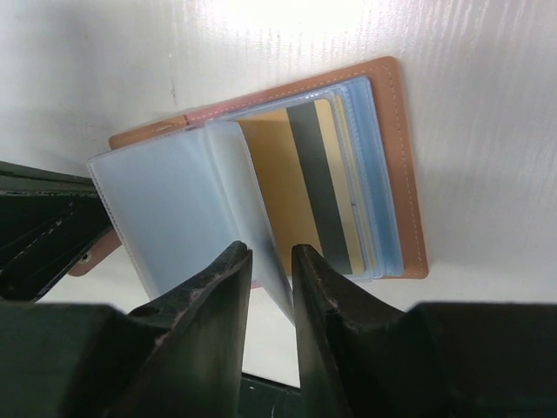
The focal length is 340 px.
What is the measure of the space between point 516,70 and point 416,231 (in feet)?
0.249

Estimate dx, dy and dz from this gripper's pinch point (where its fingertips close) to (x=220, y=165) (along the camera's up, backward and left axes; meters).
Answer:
(0.037, -0.009, 0.023)

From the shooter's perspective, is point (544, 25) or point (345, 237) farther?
point (345, 237)

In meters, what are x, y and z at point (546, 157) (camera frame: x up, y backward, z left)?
(0.020, -0.137, -0.110)

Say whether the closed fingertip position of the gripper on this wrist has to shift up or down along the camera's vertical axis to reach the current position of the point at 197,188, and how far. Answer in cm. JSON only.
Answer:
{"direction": "up", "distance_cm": 2.7}

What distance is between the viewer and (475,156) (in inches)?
5.68

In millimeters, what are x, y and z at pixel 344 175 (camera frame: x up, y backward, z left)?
(14, -158, -31)

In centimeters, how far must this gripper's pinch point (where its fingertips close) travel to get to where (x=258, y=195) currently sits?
2.9

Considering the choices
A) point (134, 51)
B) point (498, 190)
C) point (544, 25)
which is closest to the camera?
point (544, 25)

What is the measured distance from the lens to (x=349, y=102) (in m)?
0.145

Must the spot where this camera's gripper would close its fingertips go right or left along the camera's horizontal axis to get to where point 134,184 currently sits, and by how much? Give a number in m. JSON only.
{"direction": "left", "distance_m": 0.062}

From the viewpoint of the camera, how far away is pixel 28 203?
15.1 centimetres

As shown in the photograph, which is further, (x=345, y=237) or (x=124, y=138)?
(x=124, y=138)

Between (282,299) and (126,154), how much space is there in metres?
0.100

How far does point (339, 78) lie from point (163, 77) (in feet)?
0.288

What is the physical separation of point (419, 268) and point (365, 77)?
9.5 cm

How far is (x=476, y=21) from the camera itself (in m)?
0.126

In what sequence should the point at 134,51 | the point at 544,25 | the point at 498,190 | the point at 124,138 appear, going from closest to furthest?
the point at 544,25
the point at 498,190
the point at 134,51
the point at 124,138

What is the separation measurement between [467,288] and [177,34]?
18.8 centimetres

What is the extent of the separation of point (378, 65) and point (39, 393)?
0.146 meters

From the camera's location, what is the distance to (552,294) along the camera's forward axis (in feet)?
0.520

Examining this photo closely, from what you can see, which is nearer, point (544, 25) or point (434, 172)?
point (544, 25)

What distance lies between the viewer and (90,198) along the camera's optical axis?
0.176m

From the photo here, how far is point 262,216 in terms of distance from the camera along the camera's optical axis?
6.52 inches

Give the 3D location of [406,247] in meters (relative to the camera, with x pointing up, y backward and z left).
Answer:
(-0.020, -0.165, -0.063)

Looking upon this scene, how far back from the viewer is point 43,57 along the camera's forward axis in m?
0.186

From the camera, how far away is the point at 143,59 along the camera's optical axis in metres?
0.170
